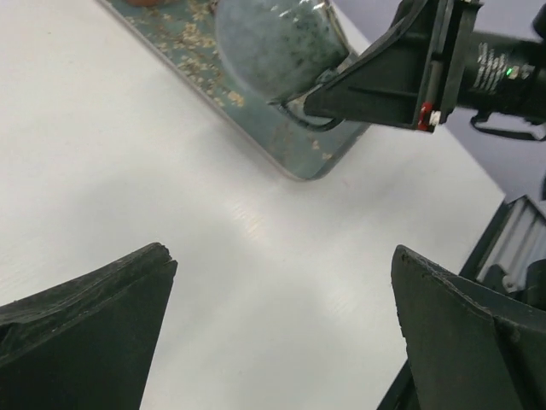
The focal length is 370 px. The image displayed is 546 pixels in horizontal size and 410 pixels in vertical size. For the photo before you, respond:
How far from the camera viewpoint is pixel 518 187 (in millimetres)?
685

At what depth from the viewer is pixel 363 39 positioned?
0.694m

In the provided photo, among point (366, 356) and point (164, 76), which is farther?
point (164, 76)

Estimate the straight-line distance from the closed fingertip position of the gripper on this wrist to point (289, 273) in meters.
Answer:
0.281

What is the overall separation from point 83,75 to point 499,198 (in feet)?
2.246

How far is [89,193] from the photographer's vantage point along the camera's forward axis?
37.5cm

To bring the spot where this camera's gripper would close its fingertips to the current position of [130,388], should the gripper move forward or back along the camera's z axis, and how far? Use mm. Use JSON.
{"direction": "back", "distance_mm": 35}

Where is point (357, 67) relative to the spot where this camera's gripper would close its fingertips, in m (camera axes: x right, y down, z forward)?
(0.056, -0.115, 0.108)

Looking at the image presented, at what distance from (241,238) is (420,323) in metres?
0.318

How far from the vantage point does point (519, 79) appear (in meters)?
0.252

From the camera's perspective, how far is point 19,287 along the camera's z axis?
1.046 ft

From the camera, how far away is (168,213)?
1.306 feet

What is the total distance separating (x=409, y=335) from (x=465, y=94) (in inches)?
8.31

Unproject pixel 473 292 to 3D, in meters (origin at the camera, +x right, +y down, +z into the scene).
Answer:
(0.051, 0.022, 0.091)

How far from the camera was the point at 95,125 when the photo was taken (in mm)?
409

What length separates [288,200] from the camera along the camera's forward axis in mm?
466

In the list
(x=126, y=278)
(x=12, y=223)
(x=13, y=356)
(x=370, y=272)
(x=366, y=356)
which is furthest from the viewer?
(x=370, y=272)

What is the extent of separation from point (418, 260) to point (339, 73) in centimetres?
20.2

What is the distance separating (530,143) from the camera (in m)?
0.634

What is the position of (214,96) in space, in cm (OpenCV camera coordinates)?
(-7.5, -14.1, 48.6)

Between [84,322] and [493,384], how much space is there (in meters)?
0.091

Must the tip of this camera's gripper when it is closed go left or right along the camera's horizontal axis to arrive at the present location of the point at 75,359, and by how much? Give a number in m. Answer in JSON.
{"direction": "left", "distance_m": 0.048}

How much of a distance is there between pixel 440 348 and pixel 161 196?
35.2 centimetres

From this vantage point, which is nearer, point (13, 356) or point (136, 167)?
point (13, 356)

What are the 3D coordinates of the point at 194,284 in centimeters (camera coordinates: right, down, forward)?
(-7.8, 8.0, 37.7)

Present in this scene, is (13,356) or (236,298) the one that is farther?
(236,298)

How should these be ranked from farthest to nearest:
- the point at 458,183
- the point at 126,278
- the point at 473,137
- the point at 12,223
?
the point at 473,137 → the point at 458,183 → the point at 12,223 → the point at 126,278
